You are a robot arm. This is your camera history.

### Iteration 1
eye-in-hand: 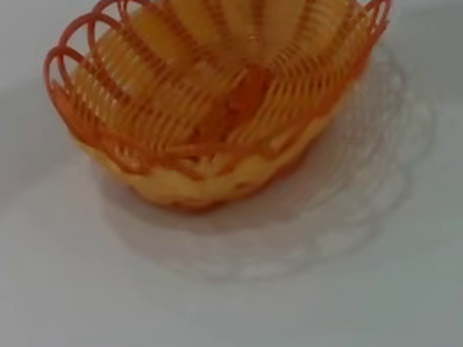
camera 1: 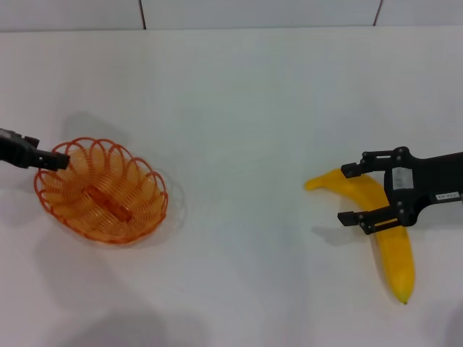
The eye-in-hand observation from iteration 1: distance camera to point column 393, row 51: 489 mm
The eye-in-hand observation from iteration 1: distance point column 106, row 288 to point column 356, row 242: 89 mm

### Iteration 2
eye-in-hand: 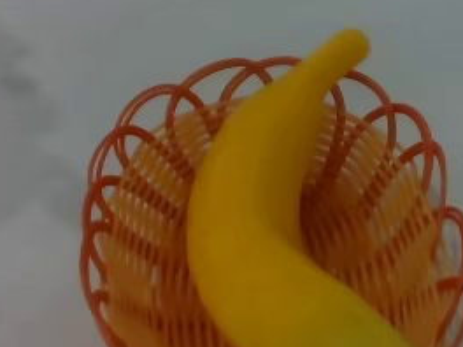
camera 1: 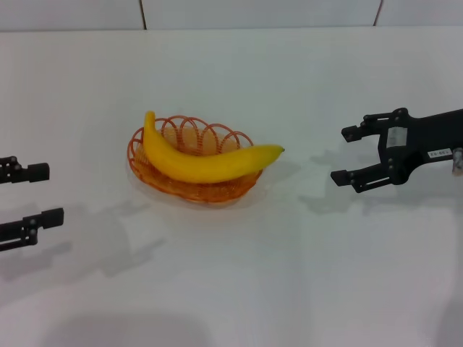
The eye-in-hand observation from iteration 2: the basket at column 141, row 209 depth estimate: 371 mm
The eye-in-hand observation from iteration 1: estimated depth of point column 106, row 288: 360 mm
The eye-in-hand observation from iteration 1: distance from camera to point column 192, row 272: 364 mm
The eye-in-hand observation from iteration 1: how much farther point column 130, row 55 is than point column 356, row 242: 79 mm
